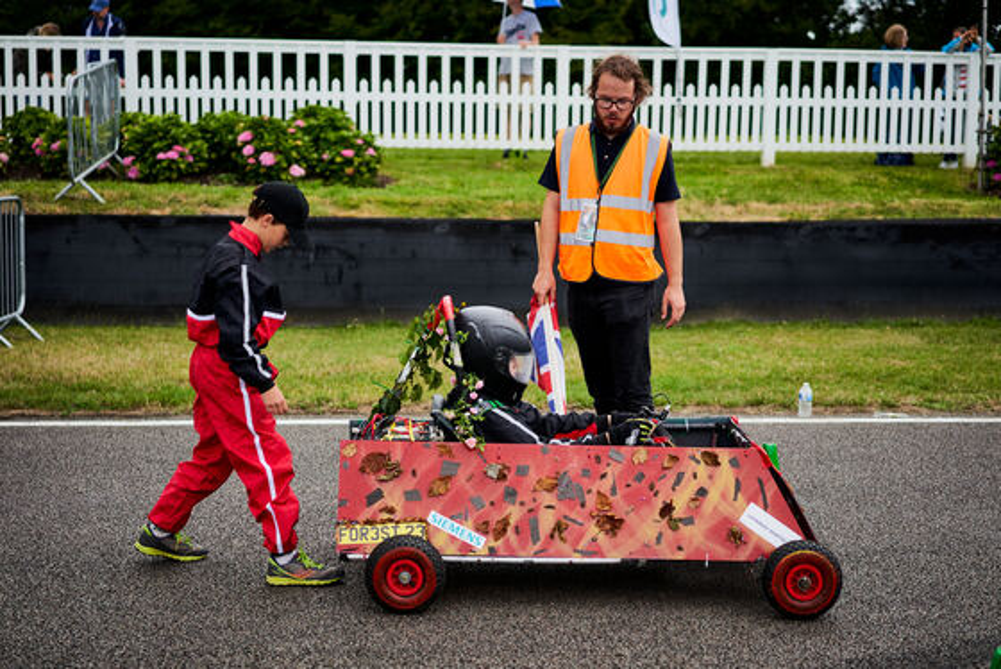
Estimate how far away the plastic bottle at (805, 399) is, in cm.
841.4
